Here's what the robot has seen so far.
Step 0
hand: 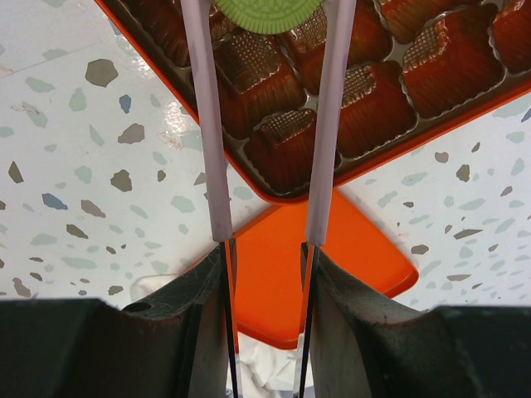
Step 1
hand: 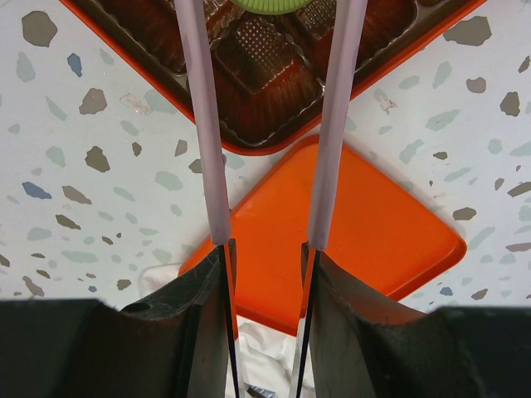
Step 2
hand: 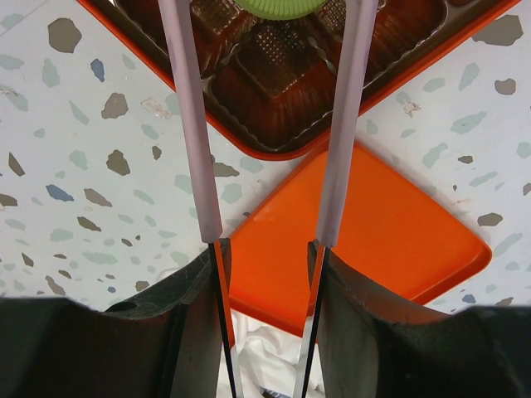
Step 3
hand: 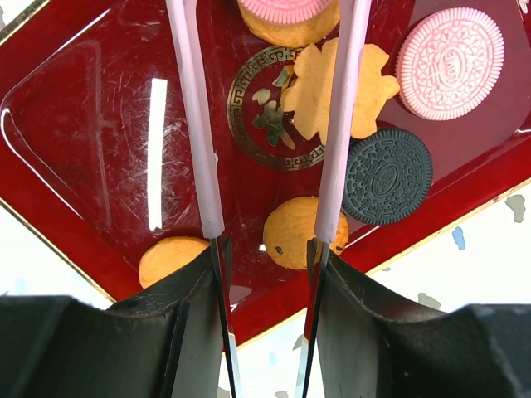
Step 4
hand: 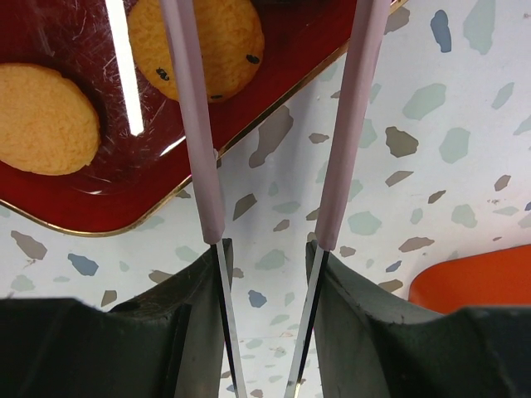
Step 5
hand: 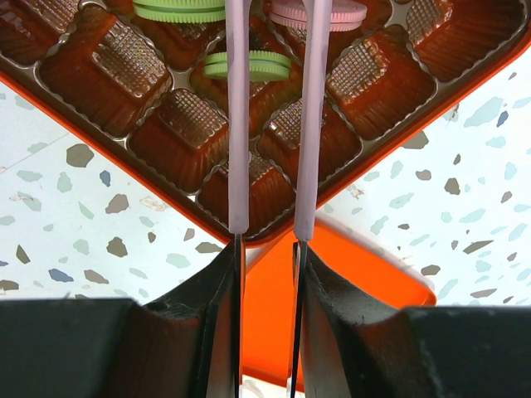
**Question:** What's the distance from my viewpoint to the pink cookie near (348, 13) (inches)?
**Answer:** I'd estimate 5.3 in.

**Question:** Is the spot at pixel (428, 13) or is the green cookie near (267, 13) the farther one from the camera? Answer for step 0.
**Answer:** The spot at pixel (428, 13), I'd say.

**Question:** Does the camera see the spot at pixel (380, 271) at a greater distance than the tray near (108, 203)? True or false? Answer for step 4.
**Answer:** True.

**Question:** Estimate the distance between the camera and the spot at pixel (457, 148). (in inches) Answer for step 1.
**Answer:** 8.5 in or so.

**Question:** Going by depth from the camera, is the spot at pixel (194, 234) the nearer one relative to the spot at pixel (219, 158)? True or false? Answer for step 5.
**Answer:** False.

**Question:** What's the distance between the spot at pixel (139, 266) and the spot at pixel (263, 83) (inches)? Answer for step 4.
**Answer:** Best guess: 4.9 in.

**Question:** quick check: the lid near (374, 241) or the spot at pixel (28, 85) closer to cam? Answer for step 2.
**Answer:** Should be the spot at pixel (28, 85).

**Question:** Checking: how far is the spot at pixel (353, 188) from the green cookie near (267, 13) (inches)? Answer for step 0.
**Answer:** 6.8 in or so.

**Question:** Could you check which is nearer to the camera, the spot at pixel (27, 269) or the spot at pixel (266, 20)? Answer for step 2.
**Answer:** The spot at pixel (266, 20).

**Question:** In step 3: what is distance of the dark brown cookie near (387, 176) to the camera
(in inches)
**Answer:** Somewhere near 5.8 in.

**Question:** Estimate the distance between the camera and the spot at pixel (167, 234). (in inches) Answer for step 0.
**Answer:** Estimated at 10.8 in.

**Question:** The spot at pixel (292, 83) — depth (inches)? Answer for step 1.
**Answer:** Somewhere near 6.4 in.

